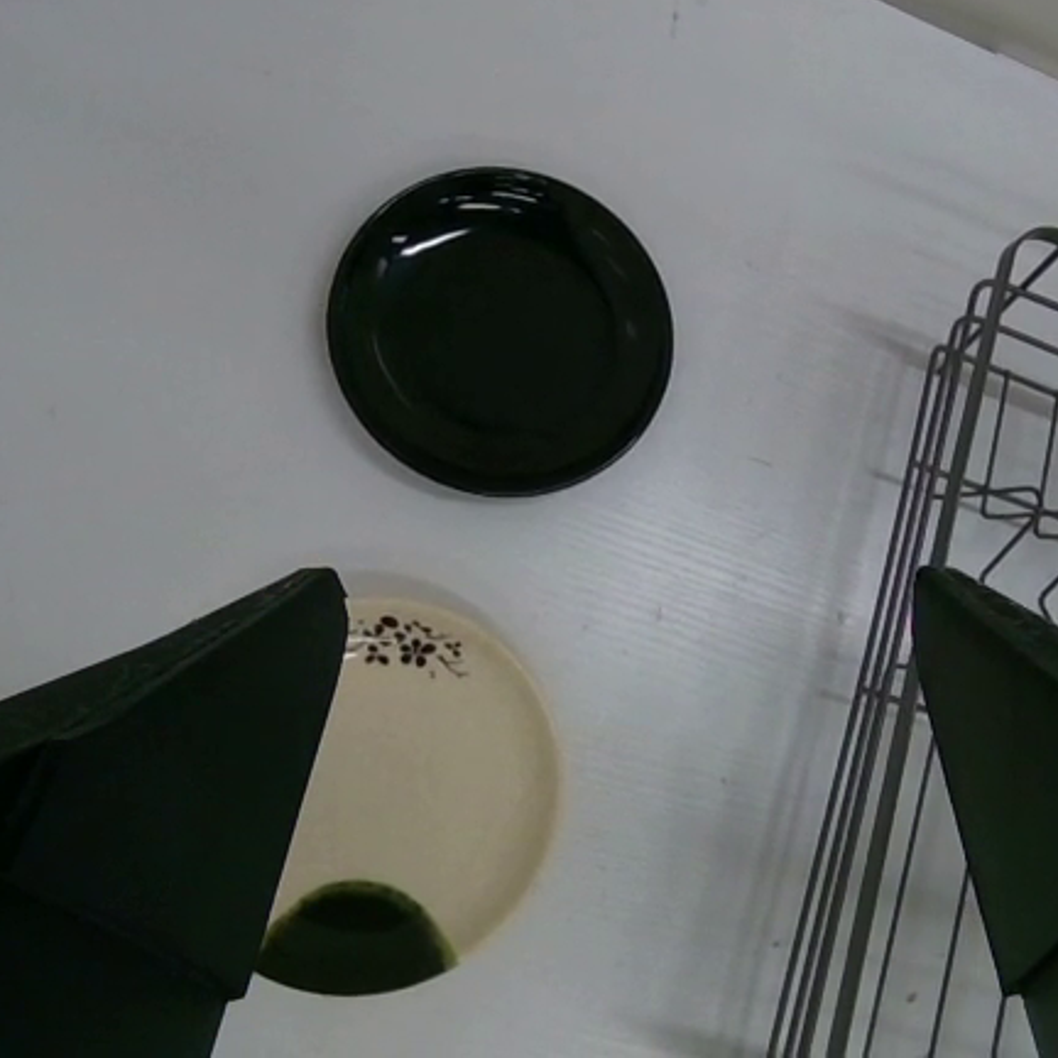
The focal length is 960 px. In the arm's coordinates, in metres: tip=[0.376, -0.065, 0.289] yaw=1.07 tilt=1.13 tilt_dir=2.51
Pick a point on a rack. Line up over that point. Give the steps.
Rack: pixel (1044, 517)
Spot straight below the gripper: (477, 660)
Gap right in the image ~ 0.285 m
Gap up in the image ~ 0.075 m
Image right, in the arm's axes = (cos(yaw), sin(yaw)) = (cos(1.07), sin(1.07)) = (0.480, 0.877)
Image up, in the arm's axes = (-sin(yaw), cos(yaw)) = (-0.877, 0.480)
Move = gap right * image right + gap up * image up = 0.285 * (0.480, 0.877) + 0.075 * (-0.877, 0.480) = (0.071, 0.286) m
New position = tip + move = (0.376, -0.065) + (0.071, 0.286) = (0.447, 0.221) m
Distance to move = sqrt(0.071**2 + 0.286**2) = 0.295 m
Lined up to begin with (within 0.02 m)? 0.295 >= 0.02, so no
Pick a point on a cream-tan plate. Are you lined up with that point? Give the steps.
Cream-tan plate: pixel (422, 789)
Spot straight below the gripper: (477, 660)
Gap right in the image ~ -0.020 m
Gap up in the image ~ -0.052 m
Image right, in the arm's axes = (cos(yaw), sin(yaw)) = (cos(1.07), sin(1.07)) = (0.480, 0.877)
Image up, in the arm's axes = (-sin(yaw), cos(yaw)) = (-0.877, 0.480)
Move = gap right * image right + gap up * image up = -0.020 * (0.480, 0.877) + (-0.052) * (-0.877, 0.480) = (0.036, -0.042) m
New position = tip + move = (0.376, -0.065) + (0.036, -0.042) = (0.412, -0.107) m
Distance to move = sqrt(0.036**2 + (-0.042)**2) = 0.055 m
Lined up (within 0.02 m)? 0.055 >= 0.02, so no
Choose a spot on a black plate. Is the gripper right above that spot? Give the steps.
Black plate: pixel (500, 329)
Spot straight below the gripper: (477, 660)
Gap right in the image ~ 0.004 m
Gap up in the image ~ 0.147 m
Image right, in the arm's axes = (cos(yaw), sin(yaw)) = (cos(1.07), sin(1.07)) = (0.480, 0.877)
Image up, in the arm's axes = (-sin(yaw), cos(yaw)) = (-0.877, 0.480)
Move = gap right * image right + gap up * image up = 0.004 * (0.480, 0.877) + 0.147 * (-0.877, 0.480) = (-0.127, 0.074) m
New position = tip + move = (0.376, -0.065) + (-0.127, 0.074) = (0.249, 0.009) m
Distance to move = sqrt((-0.127)**2 + 0.074**2) = 0.147 m
Lined up (within 0.02 m)? 0.147 >= 0.02, so no
